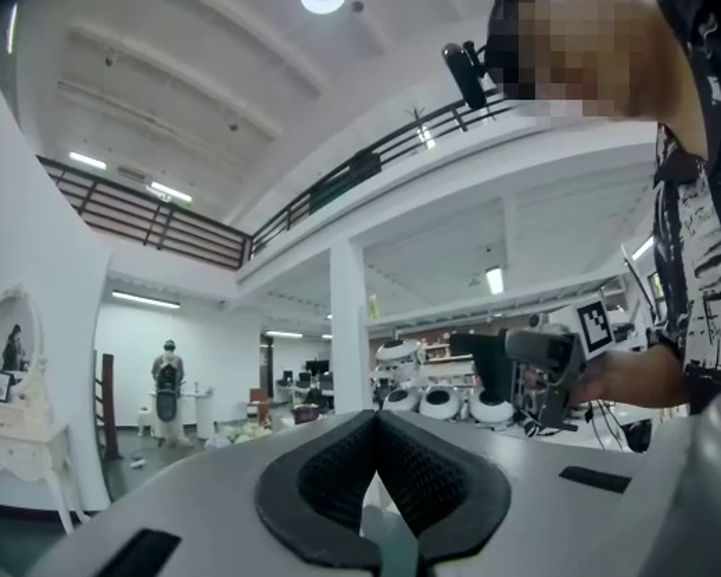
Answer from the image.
[request] Give the depth of the spot at (333, 262) relative to the camera. [feet]
[reply] Looking through the camera, the spot at (333, 262) is about 7.1 ft away.
[request] Does the camera see the spot at (520, 271) at a greater distance than the spot at (380, 158)?
[reply] Yes
[request] Depth estimate for the spot at (185, 346), please. [feet]
[reply] Along the camera's viewing axis, the spot at (185, 346) is 11.8 ft out.
[request] What's the z-distance of the spot at (282, 289) from the camera, in feet?
[reply] From where the picture was taken, the spot at (282, 289) is about 13.6 ft away.
[request] If I'm looking through this camera, how far away is the spot at (287, 255), in feet?
[reply] The camera's distance to the spot at (287, 255) comes out to 9.0 ft.
[request] Find the depth of the spot at (198, 204). [feet]
[reply] The spot at (198, 204) is at a depth of 20.1 ft.
